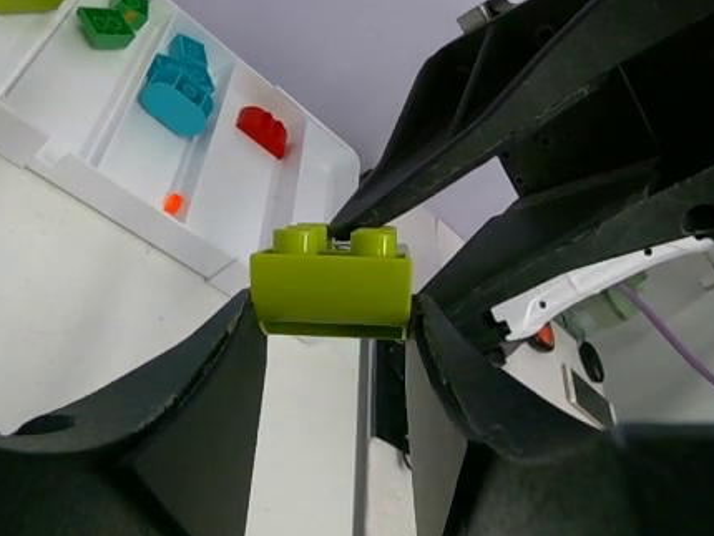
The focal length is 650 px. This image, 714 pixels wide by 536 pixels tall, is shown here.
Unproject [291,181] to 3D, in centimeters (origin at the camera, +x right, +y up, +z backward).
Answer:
(-7.0, 9.2, -69.1)

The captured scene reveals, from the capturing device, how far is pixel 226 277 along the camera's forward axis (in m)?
0.555

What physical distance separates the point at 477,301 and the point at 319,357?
476mm

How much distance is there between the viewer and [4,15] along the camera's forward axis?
52.0cm

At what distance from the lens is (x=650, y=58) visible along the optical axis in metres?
0.165

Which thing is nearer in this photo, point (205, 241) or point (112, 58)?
point (205, 241)

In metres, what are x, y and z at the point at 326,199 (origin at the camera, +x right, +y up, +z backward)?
(-0.035, 0.079, -0.748)

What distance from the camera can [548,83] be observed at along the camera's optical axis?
14.6 cm

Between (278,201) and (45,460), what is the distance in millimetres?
640

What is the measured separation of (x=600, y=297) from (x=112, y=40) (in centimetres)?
89.8

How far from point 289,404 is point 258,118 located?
0.311 m

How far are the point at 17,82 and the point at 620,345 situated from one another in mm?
1126

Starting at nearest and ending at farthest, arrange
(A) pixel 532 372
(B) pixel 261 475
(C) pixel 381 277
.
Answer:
(C) pixel 381 277 < (B) pixel 261 475 < (A) pixel 532 372

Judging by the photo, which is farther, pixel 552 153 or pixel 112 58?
pixel 112 58

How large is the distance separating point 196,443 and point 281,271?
49mm

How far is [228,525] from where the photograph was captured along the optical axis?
0.345 ft

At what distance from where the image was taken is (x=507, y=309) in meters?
0.584

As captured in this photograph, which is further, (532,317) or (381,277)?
(532,317)

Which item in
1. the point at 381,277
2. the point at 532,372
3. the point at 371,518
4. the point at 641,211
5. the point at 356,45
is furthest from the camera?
the point at 532,372

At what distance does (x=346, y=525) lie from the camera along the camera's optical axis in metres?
0.555

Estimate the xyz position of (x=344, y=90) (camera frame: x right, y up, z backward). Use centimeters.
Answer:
(-1.5, 21.7, -78.3)

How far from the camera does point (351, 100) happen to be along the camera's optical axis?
0.794m

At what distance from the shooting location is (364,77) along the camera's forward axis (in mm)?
769
